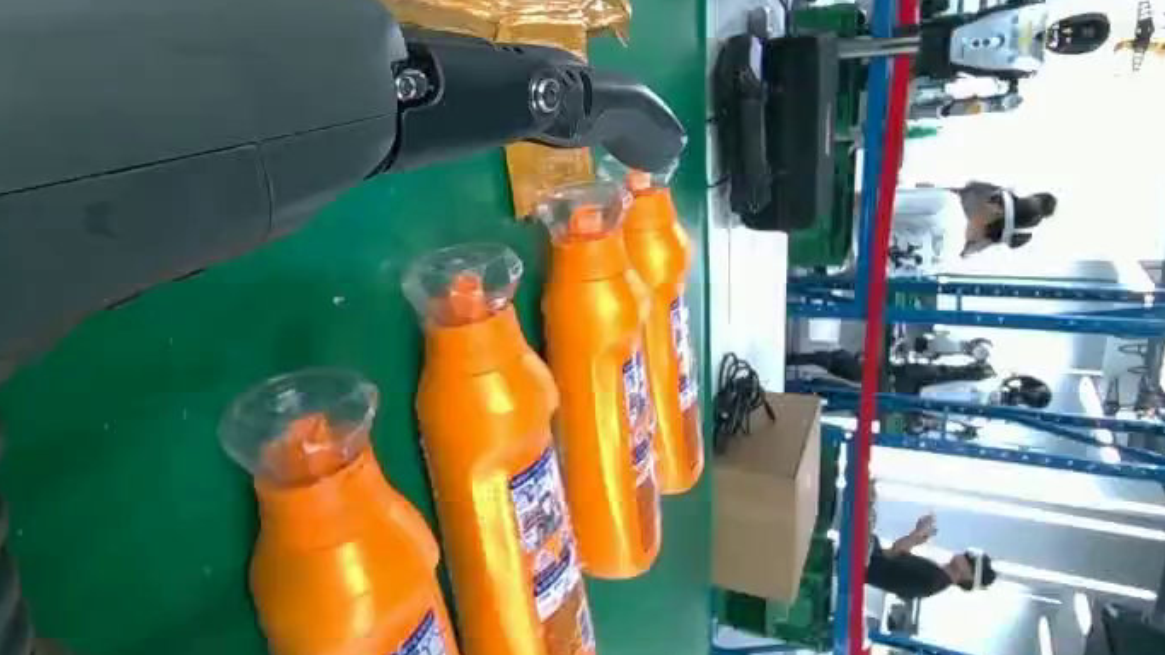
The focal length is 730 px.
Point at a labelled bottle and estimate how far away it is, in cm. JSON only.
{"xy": [388, 614], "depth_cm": 29.3}
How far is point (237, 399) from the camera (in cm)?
28.3
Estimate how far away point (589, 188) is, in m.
0.480
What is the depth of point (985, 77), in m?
3.421
